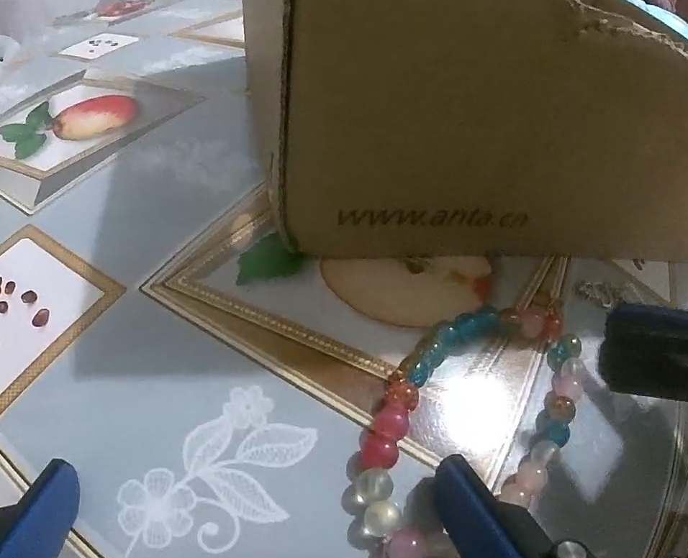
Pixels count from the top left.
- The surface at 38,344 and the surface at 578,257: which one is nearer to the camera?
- It's the surface at 38,344.
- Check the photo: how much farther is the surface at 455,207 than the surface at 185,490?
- Estimated 5.0 cm.
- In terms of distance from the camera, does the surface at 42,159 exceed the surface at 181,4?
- No
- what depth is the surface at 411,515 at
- Maybe 10.8 cm.
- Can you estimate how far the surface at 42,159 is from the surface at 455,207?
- I'd say 20.1 cm.
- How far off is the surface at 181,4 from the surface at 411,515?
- Best guess: 49.9 cm.
